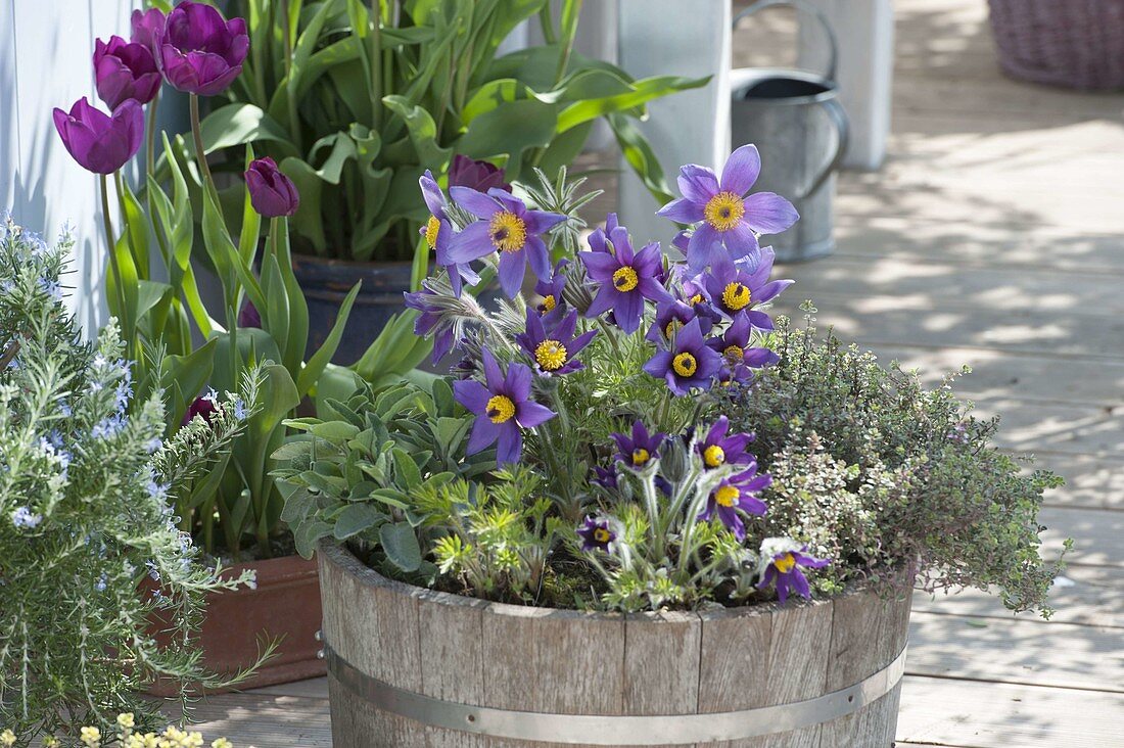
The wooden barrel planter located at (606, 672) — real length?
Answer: 0.34 m
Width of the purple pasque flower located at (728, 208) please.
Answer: 0.08 m
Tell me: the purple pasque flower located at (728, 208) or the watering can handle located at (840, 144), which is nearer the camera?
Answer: The purple pasque flower
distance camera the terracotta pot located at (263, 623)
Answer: 1.63 m
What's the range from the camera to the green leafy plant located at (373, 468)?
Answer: 1.36 m
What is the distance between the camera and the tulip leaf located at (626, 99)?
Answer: 1.94 m
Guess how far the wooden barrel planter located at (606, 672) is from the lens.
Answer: 1.31 m
